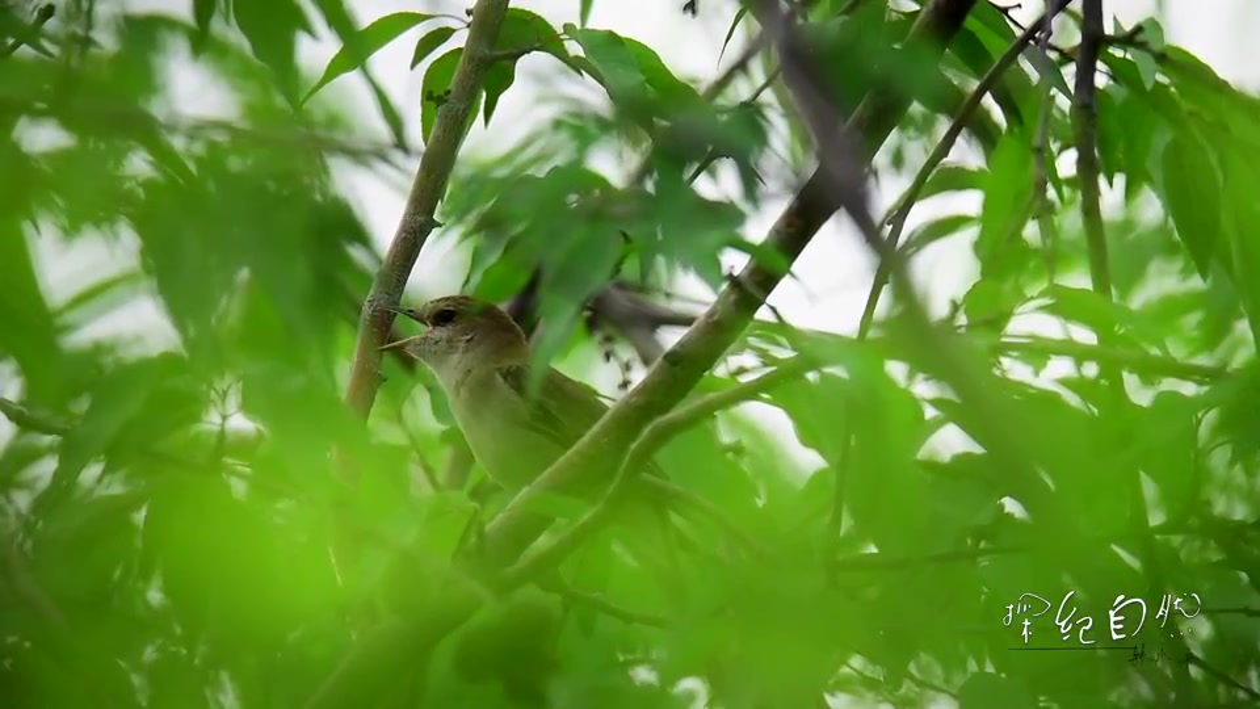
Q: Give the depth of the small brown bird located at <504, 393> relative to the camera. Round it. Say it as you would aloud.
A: sixty-eight centimetres
